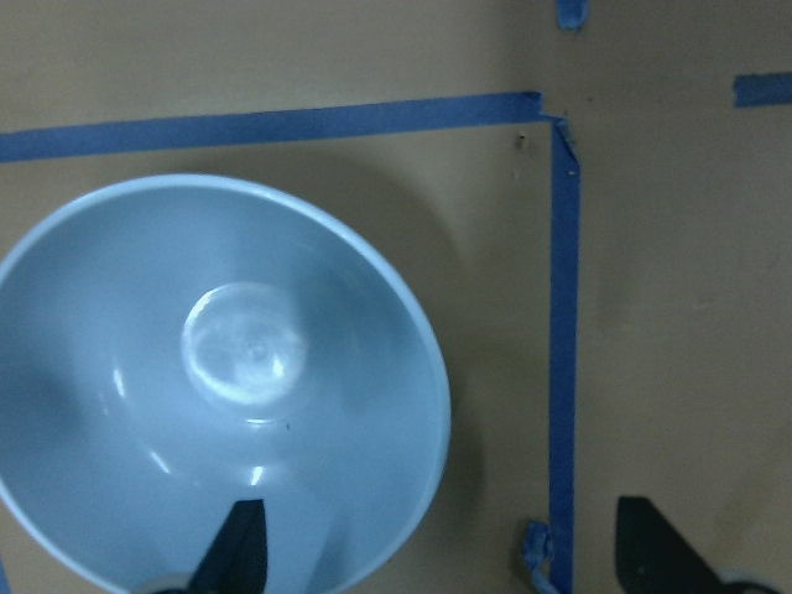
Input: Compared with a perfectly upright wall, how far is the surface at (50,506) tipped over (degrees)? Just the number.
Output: 20
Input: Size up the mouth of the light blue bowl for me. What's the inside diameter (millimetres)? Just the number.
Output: 129
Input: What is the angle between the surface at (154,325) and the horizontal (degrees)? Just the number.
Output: 35
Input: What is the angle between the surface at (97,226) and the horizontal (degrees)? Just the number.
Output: 57
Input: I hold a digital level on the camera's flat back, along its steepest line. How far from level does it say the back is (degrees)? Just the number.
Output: 16
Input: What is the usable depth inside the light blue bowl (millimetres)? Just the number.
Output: 49
